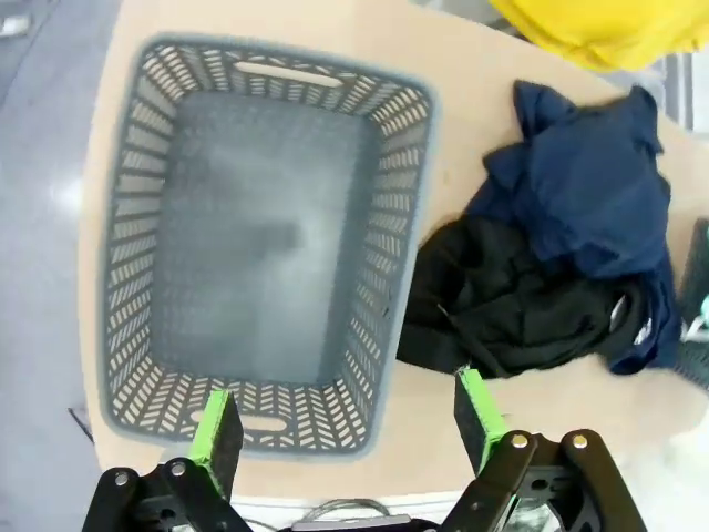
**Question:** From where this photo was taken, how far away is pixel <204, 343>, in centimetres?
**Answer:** The range from the camera to pixel <204, 343> is 38.6 centimetres.

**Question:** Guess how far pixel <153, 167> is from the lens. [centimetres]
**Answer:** The camera is separated from pixel <153, 167> by 31.3 centimetres.

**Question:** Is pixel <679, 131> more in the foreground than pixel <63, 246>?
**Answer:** yes

